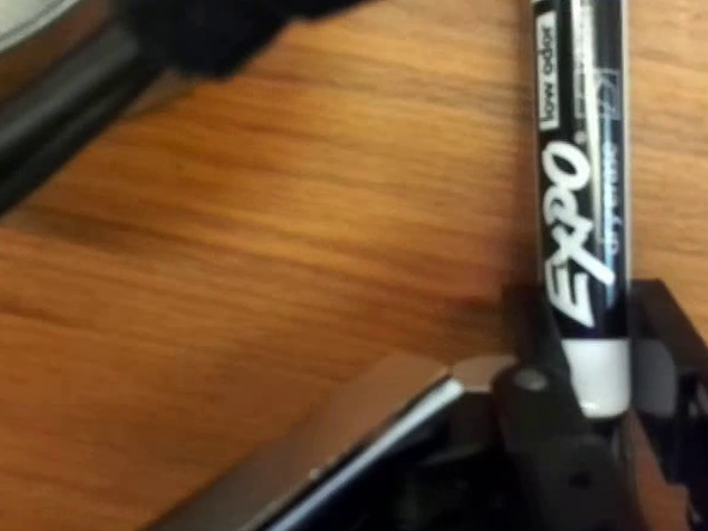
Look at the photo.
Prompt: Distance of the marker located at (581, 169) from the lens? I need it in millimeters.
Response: 158 millimeters

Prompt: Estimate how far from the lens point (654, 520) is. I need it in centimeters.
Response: 8.8 centimeters

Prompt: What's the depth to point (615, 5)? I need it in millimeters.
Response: 159 millimeters

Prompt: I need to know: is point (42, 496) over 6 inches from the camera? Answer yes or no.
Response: yes

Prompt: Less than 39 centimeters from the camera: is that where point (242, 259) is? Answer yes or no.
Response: yes

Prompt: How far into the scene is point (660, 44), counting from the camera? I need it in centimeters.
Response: 18.6 centimeters

